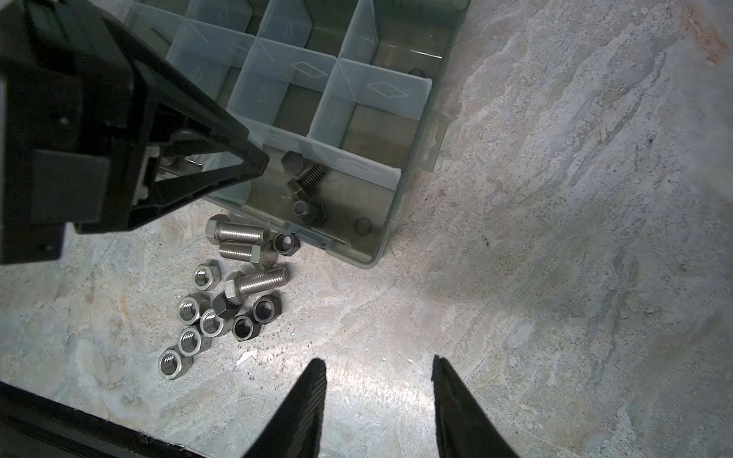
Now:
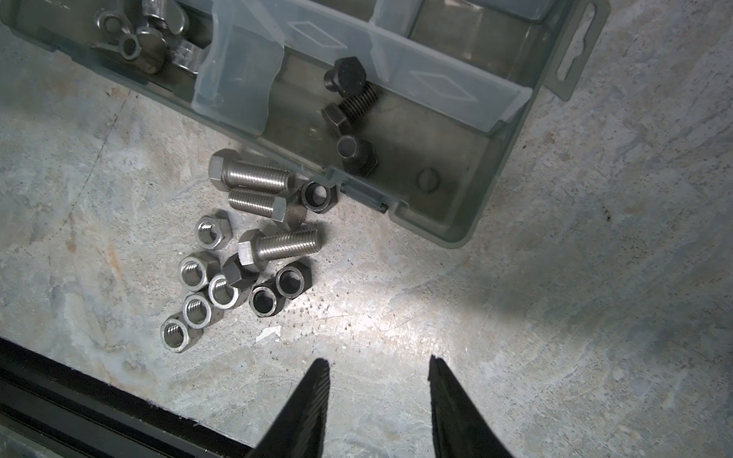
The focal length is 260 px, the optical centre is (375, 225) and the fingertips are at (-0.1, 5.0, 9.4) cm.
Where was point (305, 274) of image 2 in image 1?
[276, 303]
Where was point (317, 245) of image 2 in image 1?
[285, 279]
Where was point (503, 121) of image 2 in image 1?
[398, 185]
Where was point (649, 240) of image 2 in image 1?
[516, 257]
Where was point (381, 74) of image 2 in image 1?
[325, 160]
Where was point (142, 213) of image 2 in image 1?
[151, 267]
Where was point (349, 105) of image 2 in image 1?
[304, 180]
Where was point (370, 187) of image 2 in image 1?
[315, 233]
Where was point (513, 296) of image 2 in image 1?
[430, 307]
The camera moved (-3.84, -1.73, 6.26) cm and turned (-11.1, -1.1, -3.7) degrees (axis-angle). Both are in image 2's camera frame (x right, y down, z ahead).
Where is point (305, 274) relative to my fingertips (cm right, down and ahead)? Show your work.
In image 1: (276, 303)
Lens distortion: small, but non-square pixels can throw off triangulation
Depth by eye: about 17.4 cm
Right of the camera: about -4.7 cm
Down from the camera: about 3.1 cm
From the fingertips = (right, down, depth) - fingertips = (-4.7, 3.1, 17.4) - (-0.1, 5.0, 9.4) = (-4.6, -1.9, 8.0) cm
Would the fingertips close on that exact spot? no
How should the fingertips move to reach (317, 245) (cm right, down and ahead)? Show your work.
In image 1: (285, 279)
Lens distortion: small, but non-square pixels can throw off triangulation
Depth by eye: about 16.8 cm
Right of the camera = (x - centre x) * depth / focal length = (317 - 375) * 16.8 / 260 = -3.7 cm
Down from the camera = (y - centre y) * depth / focal length = (245 - 225) * 16.8 / 260 = 1.3 cm
From the fingertips = (right, down, depth) - fingertips = (-3.7, 1.3, 16.8) - (-0.1, 5.0, 9.4) = (-3.6, -3.7, 7.4) cm
Would the fingertips close on that exact spot? no
